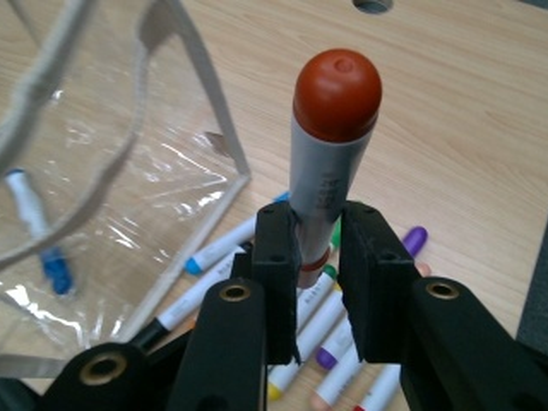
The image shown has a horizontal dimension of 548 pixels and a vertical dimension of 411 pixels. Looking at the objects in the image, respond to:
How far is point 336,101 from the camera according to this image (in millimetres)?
63

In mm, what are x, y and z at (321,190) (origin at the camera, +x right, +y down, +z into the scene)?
(11, -3, 85)

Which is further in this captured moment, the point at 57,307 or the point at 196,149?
the point at 196,149

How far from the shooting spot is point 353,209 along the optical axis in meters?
0.10

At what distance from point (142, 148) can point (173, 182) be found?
52 mm

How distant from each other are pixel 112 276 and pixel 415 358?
285mm

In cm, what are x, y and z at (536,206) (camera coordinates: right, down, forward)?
(23.3, 0.1, 32.2)

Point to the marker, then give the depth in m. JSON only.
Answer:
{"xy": [329, 163], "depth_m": 0.075}

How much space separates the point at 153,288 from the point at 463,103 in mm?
346

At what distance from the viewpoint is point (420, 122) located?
1.205 ft

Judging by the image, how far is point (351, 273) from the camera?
88 millimetres

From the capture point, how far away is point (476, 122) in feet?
1.20

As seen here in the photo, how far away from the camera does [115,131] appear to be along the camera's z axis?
1.220 feet

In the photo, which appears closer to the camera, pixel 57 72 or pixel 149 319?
pixel 57 72

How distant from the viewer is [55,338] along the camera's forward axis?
28.4 cm

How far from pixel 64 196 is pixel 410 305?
1.135 ft

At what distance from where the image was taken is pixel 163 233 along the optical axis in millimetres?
320

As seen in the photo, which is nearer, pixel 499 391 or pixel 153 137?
pixel 499 391
